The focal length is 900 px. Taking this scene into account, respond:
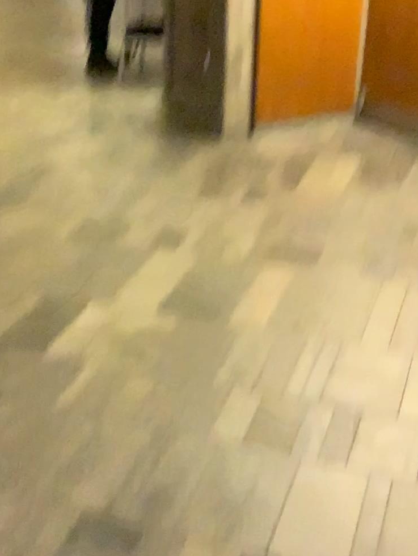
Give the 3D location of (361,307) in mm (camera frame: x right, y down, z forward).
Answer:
(647, 128, 3915)

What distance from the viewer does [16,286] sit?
4056 millimetres

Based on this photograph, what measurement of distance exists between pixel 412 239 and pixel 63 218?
1.84 meters

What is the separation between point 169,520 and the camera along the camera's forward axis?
255cm

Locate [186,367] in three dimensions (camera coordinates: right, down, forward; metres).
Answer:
(-0.08, 0.34, 3.39)

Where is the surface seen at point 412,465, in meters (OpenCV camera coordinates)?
(0.62, 0.58, 2.83)

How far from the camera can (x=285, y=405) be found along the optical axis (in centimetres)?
315

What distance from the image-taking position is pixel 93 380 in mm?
3287

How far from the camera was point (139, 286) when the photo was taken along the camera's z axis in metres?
4.06

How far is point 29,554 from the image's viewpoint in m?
2.40

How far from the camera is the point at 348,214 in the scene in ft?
16.5

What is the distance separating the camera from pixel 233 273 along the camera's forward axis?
13.8ft

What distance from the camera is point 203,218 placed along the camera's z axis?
16.0ft
